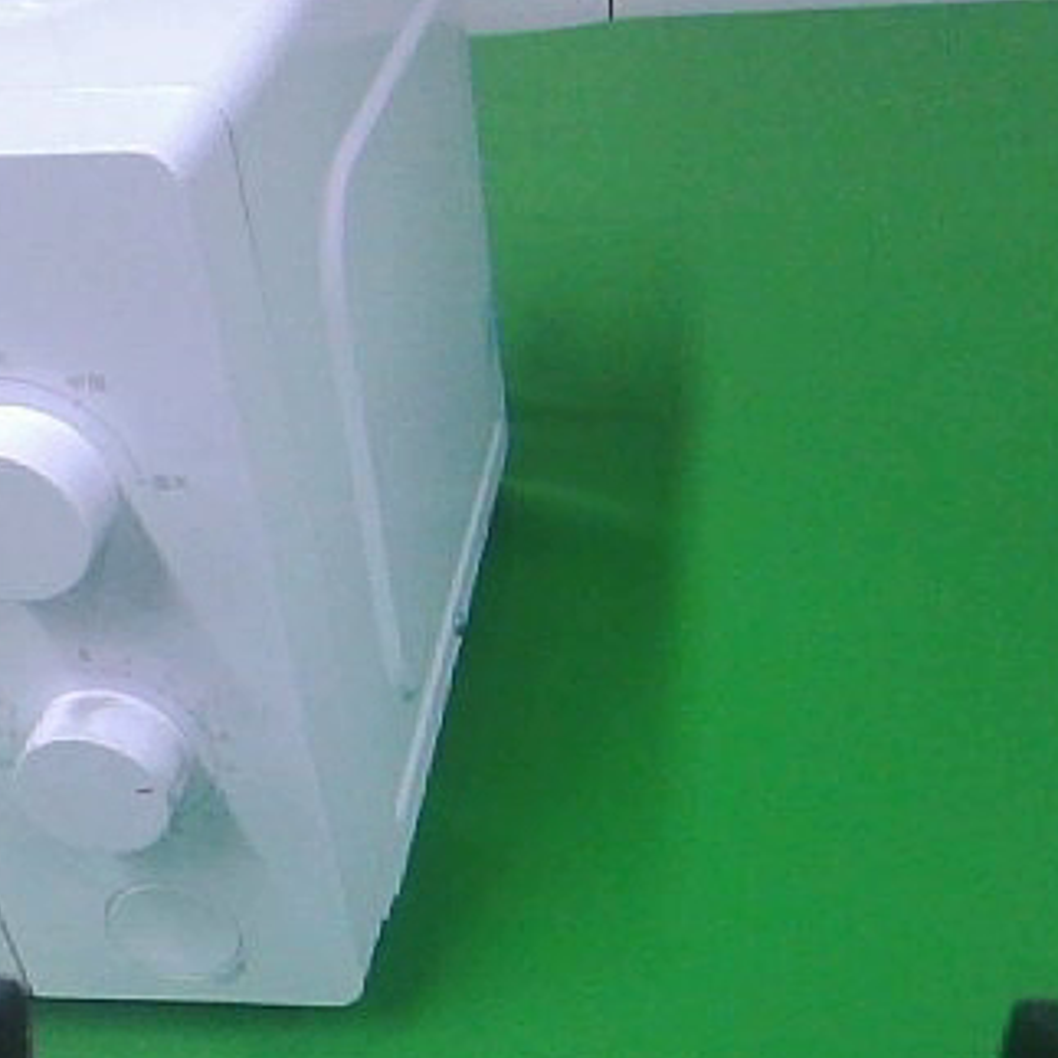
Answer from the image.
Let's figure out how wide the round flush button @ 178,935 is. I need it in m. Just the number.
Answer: 0.037
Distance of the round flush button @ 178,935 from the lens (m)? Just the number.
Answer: 0.414
